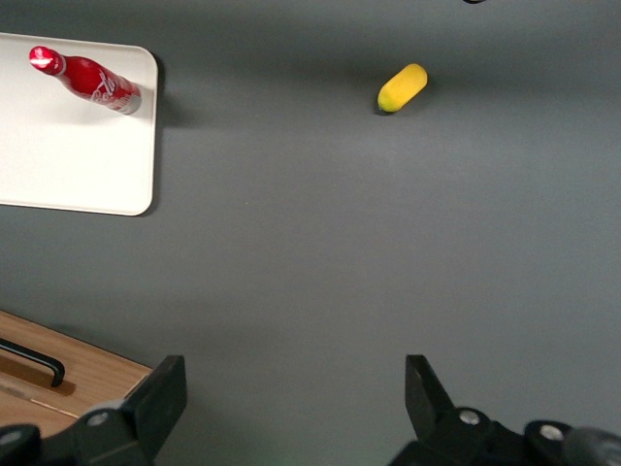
Is the bottle located at (87, 80)'s width under 3 inches?
yes

How far off is the bottle located at (87, 80) from whoever took this picture? Use a full sentence.
The depth of the bottle located at (87, 80) is 18.6 inches.

At what distance from the camera does the tray located at (74, 154) appear? Use a full sentence.
The estimated depth of the tray located at (74, 154) from the camera is 23.9 inches.

